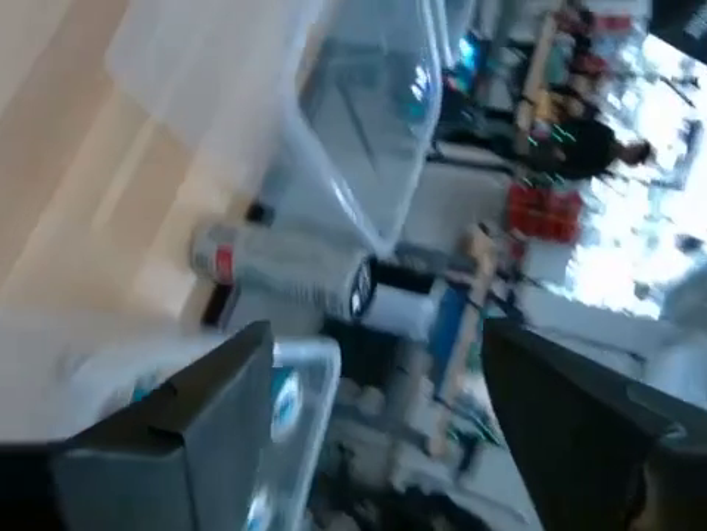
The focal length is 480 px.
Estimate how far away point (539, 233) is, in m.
3.52
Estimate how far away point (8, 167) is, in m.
0.26
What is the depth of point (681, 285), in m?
3.40
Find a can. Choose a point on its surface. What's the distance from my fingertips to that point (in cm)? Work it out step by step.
Where the fingertips would meet: pixel (374, 345), depth ~ 10.9 cm
Can: pixel (286, 263), depth ~ 35.5 cm
Forward = object depth - fingertip depth = 35.5 - 10.9 = 24.6 cm
Right of the fingertips ~ -4.1 cm
Down from the fingertips ~ -1.9 cm
Straight-line distance = sqrt(forward**2 + right**2 + down**2) = sqrt(24.6**2 + (-4.1)**2 + (-1.9)**2) = 25.0 cm
